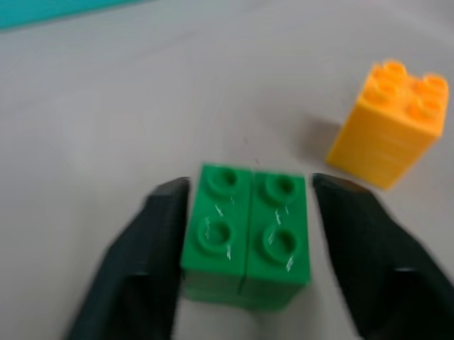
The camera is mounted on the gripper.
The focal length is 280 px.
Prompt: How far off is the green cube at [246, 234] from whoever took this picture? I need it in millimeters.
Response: ~74 mm

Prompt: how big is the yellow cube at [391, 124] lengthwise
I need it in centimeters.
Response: ~4.8 cm

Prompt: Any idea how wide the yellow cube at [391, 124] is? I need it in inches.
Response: ~1.2 in

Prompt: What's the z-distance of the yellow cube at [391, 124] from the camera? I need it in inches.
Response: ~4.0 in

